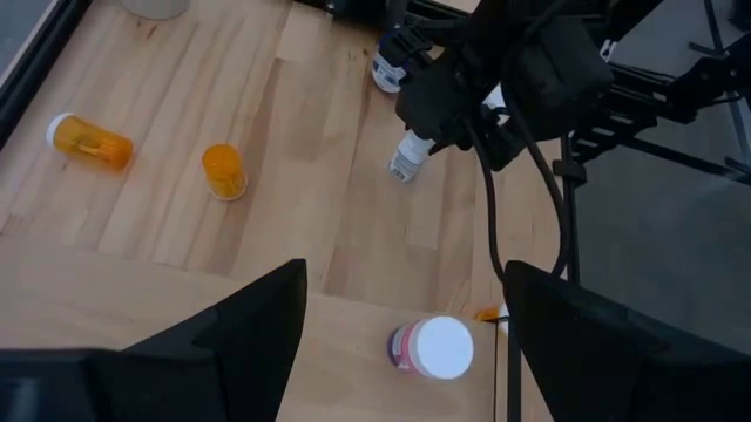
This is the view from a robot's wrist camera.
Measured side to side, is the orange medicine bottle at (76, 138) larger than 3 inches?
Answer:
No
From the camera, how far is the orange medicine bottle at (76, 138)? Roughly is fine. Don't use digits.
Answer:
Sixteen inches
